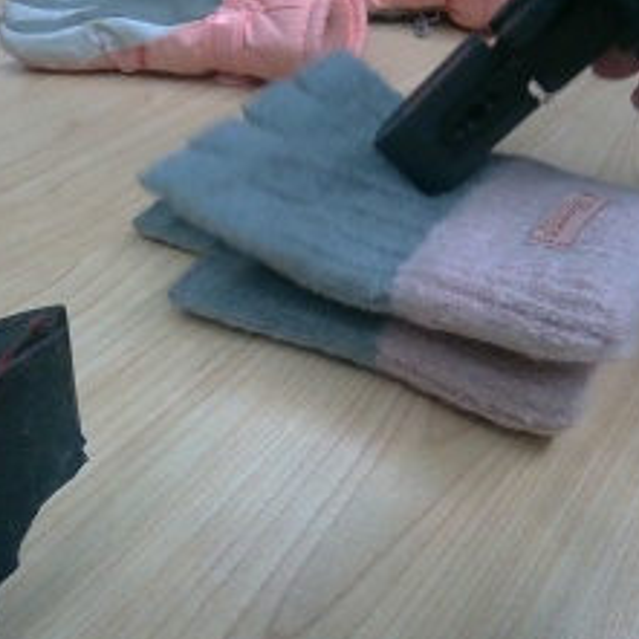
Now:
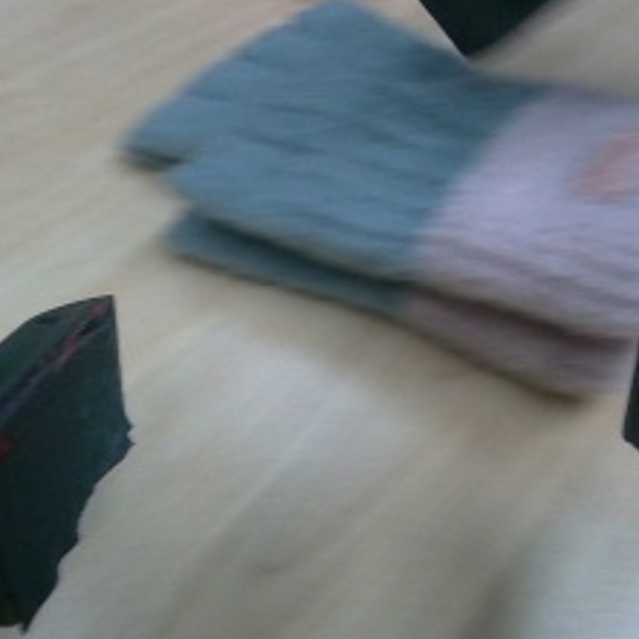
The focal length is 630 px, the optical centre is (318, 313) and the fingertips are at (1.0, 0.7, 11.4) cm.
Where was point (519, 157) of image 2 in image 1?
[483, 212]
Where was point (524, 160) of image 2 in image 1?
[488, 214]
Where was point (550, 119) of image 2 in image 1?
[510, 185]
